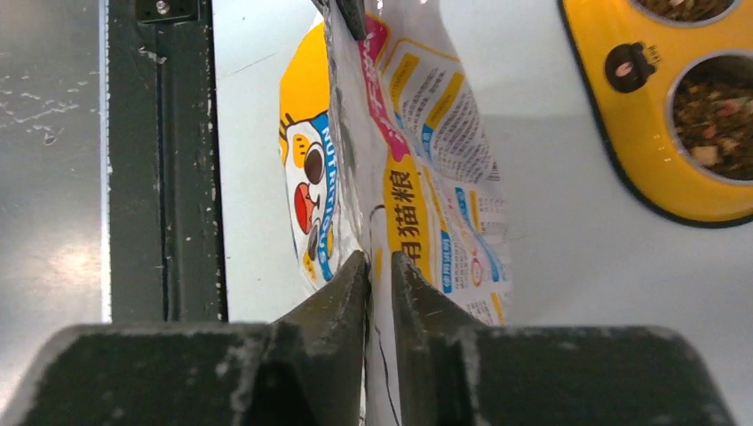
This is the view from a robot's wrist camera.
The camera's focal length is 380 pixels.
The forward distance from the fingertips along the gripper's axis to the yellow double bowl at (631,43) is 301 mm.
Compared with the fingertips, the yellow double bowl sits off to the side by 261 mm right.
